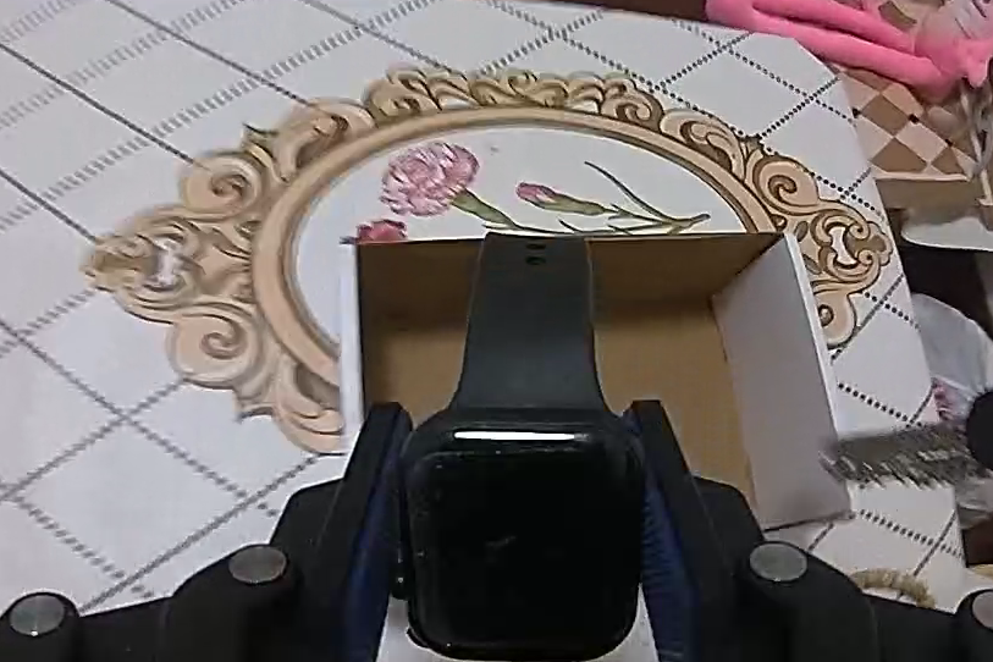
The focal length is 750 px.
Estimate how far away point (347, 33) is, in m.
0.389
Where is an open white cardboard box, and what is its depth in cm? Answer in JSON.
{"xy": [788, 374], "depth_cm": 29.1}
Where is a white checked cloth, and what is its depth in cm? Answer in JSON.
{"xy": [18, 374], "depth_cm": 27.0}
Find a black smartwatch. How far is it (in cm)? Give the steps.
Position in the image: (522, 533)
Edge pixels: (409, 445), (643, 454)
Size in pixels = sqrt((643 - 409)**2 + (454 - 445)**2) = 234 px
Real size ~ 3.2 cm
Depth = focal length * real size / size in pixels = 750 * 3.2 / 234 = 10.3 cm
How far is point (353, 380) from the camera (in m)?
0.234
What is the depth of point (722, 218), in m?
0.384
